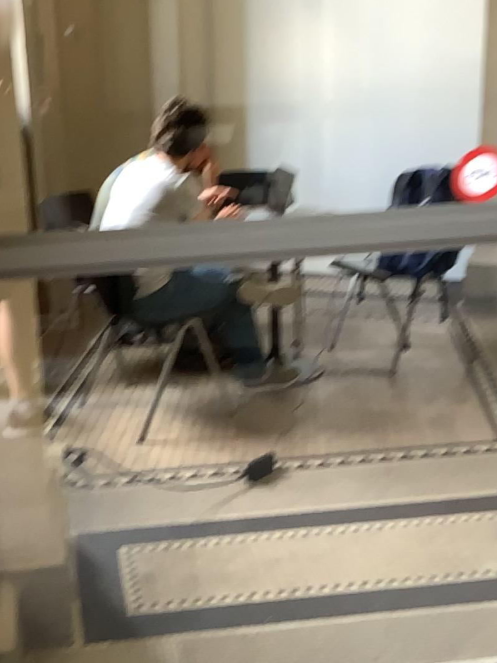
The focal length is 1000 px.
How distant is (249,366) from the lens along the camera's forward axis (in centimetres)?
431

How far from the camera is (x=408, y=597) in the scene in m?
2.84

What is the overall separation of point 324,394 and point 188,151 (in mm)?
1198

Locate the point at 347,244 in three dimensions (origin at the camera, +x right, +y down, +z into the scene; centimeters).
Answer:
(18, -16, 182)

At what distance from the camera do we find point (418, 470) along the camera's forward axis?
3.64 metres

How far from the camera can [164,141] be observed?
12.9 feet

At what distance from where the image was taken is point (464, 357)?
4767 mm

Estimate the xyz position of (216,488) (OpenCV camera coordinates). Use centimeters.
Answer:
(-11, 55, 349)

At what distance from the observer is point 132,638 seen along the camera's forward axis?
8.62ft

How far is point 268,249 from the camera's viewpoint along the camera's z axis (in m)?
1.80

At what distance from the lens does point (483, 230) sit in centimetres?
188

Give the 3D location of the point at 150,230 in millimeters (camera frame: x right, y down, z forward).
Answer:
(-175, -181, 1788)

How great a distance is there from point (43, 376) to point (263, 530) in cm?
161

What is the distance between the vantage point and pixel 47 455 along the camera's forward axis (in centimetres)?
295
